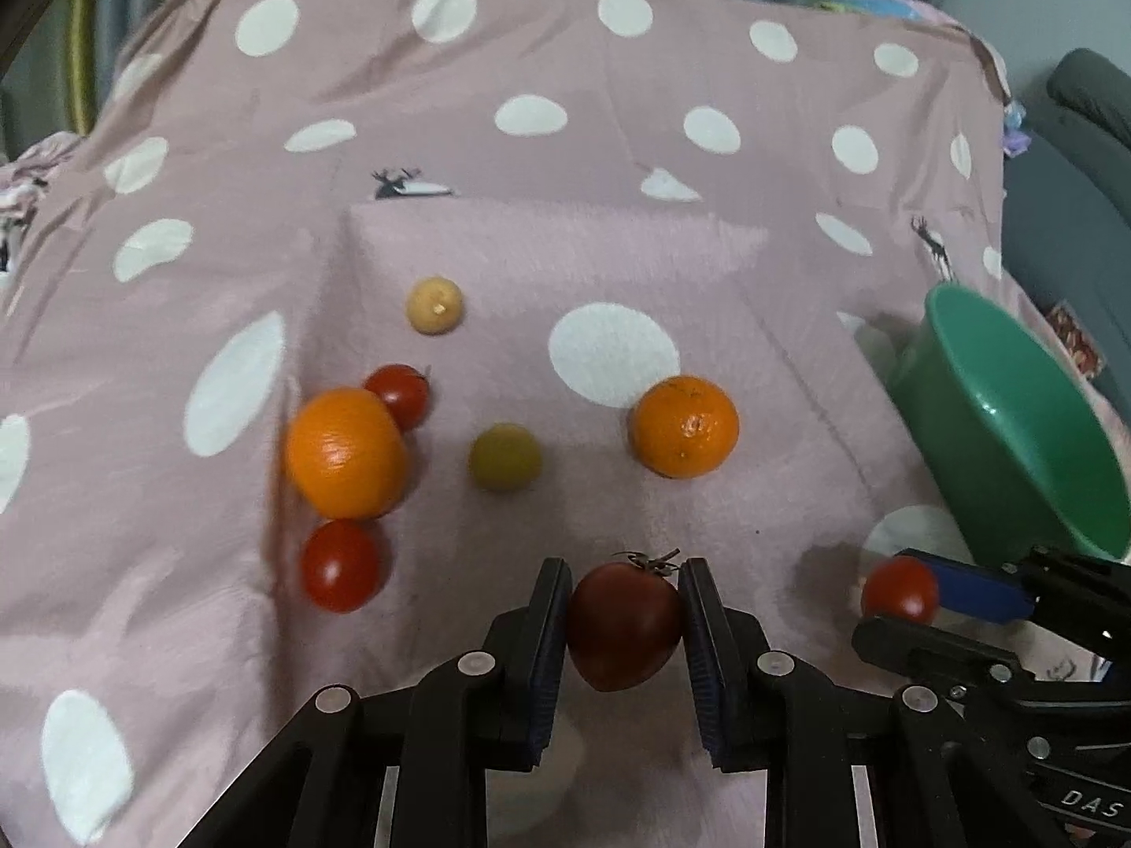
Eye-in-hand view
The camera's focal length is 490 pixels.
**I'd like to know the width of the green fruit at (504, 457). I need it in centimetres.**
Just about 2.8 cm.

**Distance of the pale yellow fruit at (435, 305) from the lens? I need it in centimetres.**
Approximately 20.5 cm.

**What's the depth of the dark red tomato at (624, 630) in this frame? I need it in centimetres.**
It's about 10.2 cm away.

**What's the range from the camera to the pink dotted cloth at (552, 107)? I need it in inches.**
Roughly 15.2 in.

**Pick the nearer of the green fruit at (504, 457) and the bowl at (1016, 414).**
That would be the green fruit.

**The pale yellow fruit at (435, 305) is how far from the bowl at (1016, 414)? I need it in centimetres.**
Somewhere around 40.6 cm.

